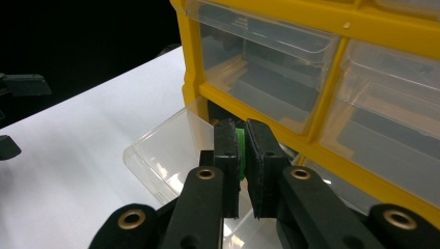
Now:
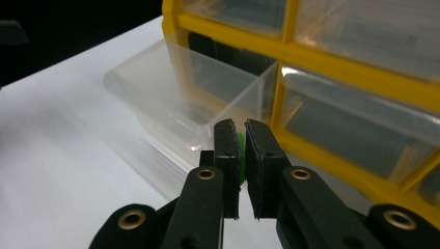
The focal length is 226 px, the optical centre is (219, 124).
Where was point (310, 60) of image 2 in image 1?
[334, 166]
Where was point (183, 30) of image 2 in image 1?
[203, 97]
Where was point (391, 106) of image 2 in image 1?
hidden
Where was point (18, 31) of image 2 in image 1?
[42, 82]
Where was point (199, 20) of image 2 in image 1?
[221, 94]
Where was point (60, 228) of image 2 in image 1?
out of view
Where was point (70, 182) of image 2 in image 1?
[78, 239]
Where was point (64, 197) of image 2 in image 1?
out of view
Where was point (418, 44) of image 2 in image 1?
out of view
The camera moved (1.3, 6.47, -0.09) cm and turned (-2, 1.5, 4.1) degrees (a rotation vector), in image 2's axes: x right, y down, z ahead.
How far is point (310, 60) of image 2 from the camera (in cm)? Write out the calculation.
Match in image 1: (334, 166)
Lens distortion: small
Corrected for the turn = (334, 166) rotated by (2, -1.5, -4.1) degrees = (328, 149)
Parallax in y = 149 − 60 = 89 px
Pixels from centre = 149 − 124 = 25 px
Depth = (focal length × move down − pixels from centre × move ahead) ÷ parallax = (226 × 6.47 − 25 × (-0.09)) ÷ 89 = (1462.22 − (-2.25)) ÷ 89 = 1464.47 ÷ 89 = 16.5 cm
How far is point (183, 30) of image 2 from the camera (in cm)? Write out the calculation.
Match in image 1: (203, 97)
Lens distortion: small
Corrected for the turn = (203, 97) rotated by (2, -1.5, -4.1) degrees = (195, 90)
Parallax in y = 90 − 30 = 60 px
Pixels from centre = 90 − 124 = -34 px
Depth = (focal length × move down − pixels from centre × move ahead) ÷ parallax = (226 × 6.47 − (-34) × (-0.09)) ÷ 60 = (1462.22 − 3.06) ÷ 60 = 1459.16 ÷ 60 = 24.3 cm
